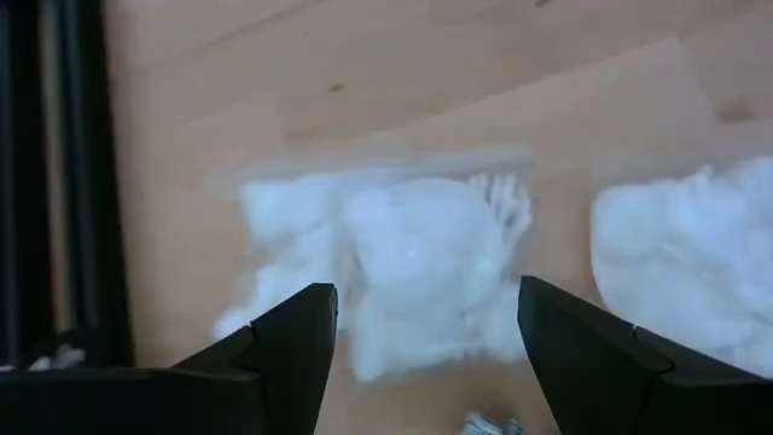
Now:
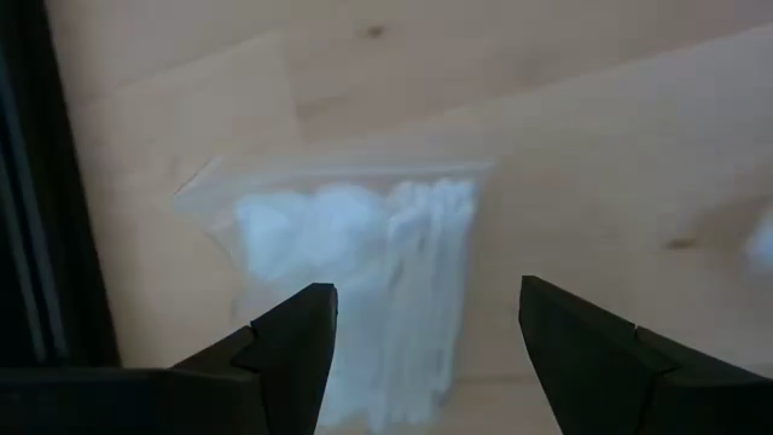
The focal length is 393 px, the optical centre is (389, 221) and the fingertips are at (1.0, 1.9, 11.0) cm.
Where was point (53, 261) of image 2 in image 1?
[96, 253]
